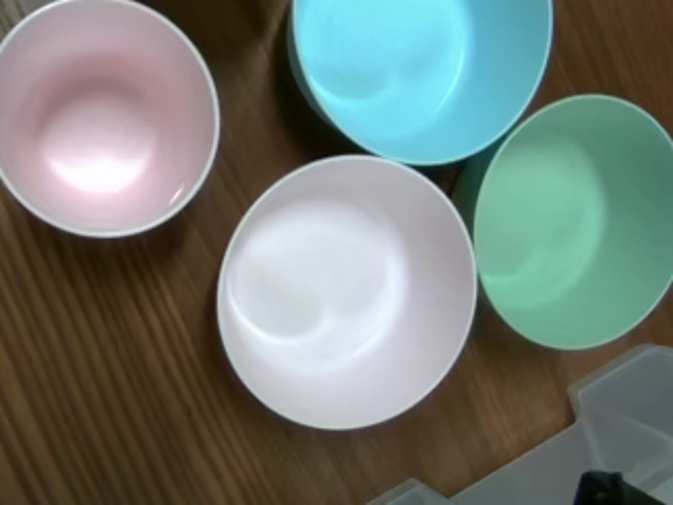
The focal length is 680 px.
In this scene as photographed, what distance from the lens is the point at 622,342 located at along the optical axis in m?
0.407

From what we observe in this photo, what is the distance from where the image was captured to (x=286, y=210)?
315 mm

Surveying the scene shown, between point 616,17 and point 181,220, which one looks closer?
point 181,220

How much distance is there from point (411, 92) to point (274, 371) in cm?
15.1

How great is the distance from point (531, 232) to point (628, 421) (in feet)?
0.381

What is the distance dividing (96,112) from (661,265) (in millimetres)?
283

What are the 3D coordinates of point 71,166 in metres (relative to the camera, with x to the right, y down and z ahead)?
(-0.116, -0.038, 0.284)

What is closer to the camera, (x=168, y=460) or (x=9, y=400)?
(x=9, y=400)

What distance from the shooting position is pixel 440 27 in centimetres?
33.8

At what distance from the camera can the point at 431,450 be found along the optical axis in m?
0.369

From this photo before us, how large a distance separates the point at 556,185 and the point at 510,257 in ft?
0.149

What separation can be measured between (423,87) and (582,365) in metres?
0.183

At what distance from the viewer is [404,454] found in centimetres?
36.3

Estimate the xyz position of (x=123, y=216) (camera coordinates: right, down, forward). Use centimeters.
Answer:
(-8.9, -1.5, 27.3)

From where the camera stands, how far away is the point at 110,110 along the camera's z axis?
11.30 inches

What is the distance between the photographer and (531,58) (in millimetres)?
312

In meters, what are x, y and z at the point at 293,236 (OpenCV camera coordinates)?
(-0.022, -0.007, 0.322)

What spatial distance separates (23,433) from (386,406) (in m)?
0.166

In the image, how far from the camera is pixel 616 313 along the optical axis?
1.161 ft

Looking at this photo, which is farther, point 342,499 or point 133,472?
point 342,499

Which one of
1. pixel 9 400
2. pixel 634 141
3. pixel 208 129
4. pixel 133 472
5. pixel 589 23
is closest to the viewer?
pixel 208 129

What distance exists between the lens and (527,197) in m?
0.368

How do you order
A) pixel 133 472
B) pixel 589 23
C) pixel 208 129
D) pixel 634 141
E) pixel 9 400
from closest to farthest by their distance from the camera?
1. pixel 208 129
2. pixel 9 400
3. pixel 133 472
4. pixel 634 141
5. pixel 589 23
